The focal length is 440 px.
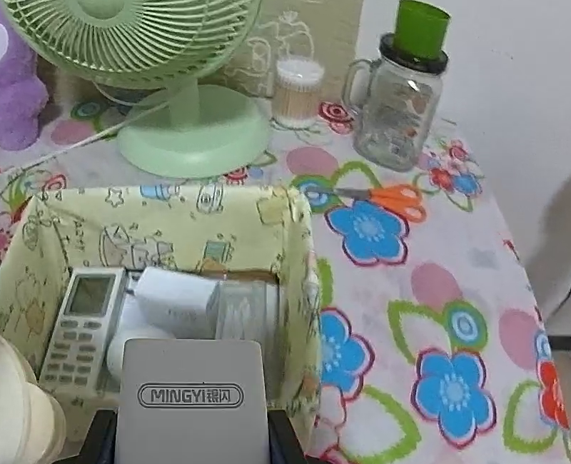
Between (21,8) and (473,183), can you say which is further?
(473,183)

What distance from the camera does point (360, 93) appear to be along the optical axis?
57.5 centimetres

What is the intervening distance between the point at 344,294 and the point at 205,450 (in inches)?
11.28

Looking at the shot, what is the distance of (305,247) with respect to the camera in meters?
0.272

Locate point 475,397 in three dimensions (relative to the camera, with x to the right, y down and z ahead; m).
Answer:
(0.163, 0.126, 0.321)

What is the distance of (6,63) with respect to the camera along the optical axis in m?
0.405

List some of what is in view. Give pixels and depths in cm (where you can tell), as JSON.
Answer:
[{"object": "white MINGYI charger", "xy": [189, 423], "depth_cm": 9.7}, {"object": "green desk fan", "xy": [137, 2], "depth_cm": 27.1}, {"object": "cotton swab jar", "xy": [297, 87], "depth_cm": 48.8}, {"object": "white adapter", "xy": [175, 298], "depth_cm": 28.8}, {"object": "remote control", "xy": [79, 330], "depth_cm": 28.6}, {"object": "clear packet", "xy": [243, 310]}]

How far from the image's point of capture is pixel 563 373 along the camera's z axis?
3.926ft

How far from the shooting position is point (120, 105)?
0.541 meters

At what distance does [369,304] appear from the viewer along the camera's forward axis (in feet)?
1.209

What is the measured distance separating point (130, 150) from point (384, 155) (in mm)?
280

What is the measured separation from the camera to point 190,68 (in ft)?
1.156

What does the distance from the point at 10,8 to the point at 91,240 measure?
221 mm

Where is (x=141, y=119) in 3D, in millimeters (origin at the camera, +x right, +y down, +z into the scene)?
(-158, -134, 477)

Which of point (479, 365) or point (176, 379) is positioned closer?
point (176, 379)

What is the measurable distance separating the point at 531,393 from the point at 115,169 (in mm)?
470

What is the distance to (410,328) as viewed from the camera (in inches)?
14.08

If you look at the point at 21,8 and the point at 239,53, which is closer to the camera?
the point at 21,8
